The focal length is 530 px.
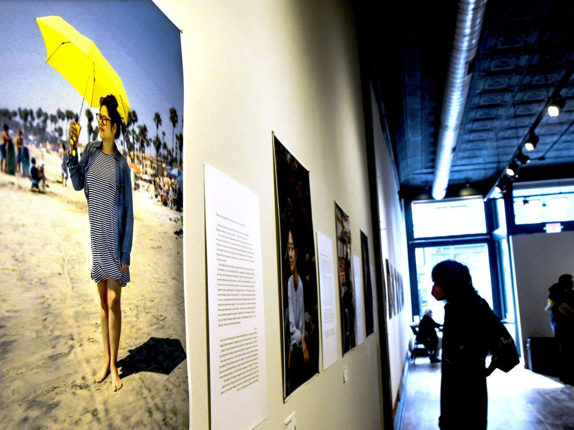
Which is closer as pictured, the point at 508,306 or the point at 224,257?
the point at 224,257

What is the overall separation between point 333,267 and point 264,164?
1404 mm

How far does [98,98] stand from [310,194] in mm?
1755

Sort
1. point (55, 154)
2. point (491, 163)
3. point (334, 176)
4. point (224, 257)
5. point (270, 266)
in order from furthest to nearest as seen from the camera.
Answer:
1. point (491, 163)
2. point (334, 176)
3. point (270, 266)
4. point (224, 257)
5. point (55, 154)

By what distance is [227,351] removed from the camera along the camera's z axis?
51.1 inches

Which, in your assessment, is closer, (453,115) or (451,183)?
(453,115)

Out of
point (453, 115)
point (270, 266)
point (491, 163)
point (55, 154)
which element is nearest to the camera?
point (55, 154)

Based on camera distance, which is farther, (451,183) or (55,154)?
(451,183)

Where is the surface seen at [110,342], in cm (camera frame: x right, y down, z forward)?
(-27, 20, 82)

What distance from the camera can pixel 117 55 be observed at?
0.92 meters

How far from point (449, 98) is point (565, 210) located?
898cm

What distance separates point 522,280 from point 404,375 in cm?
403

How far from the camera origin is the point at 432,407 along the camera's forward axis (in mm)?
8163

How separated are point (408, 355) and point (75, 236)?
1442cm

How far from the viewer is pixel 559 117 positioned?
430 inches

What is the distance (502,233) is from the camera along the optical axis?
49.9 feet

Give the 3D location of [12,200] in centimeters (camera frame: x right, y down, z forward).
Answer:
(-34, -2, 66)

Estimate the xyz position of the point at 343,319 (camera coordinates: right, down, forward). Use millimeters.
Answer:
(352, 652, 3306)

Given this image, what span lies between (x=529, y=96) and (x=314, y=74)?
8.12 metres

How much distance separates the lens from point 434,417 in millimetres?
7511

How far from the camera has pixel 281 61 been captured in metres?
2.20

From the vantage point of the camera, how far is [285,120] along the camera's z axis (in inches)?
86.7

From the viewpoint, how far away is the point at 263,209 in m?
1.80
